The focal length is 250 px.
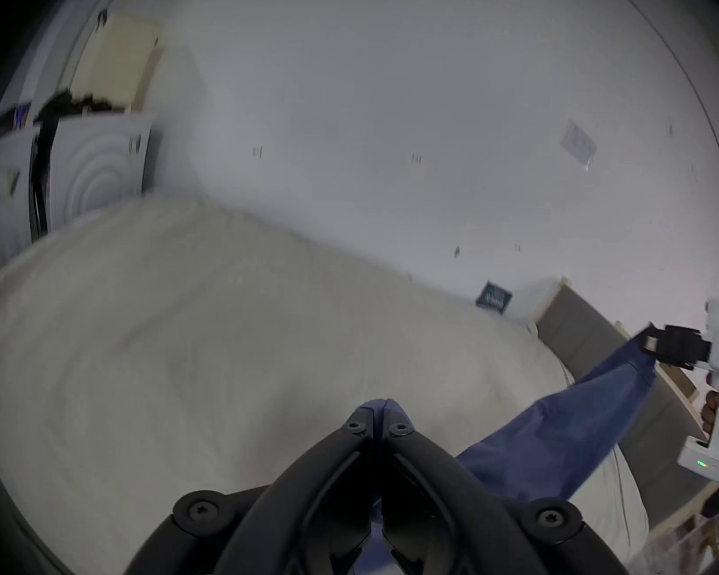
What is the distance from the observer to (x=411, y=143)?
536 mm

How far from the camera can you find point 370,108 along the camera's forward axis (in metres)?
0.500

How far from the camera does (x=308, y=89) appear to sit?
483 mm

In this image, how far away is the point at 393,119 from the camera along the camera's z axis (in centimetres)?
50.9

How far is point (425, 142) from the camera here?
0.529 metres

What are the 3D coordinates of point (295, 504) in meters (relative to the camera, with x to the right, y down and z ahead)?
(-0.017, 0.052, 0.044)

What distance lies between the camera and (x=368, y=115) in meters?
0.511

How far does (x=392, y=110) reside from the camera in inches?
19.60

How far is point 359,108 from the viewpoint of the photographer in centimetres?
50.3

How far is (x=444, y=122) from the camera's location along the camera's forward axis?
49.4 cm
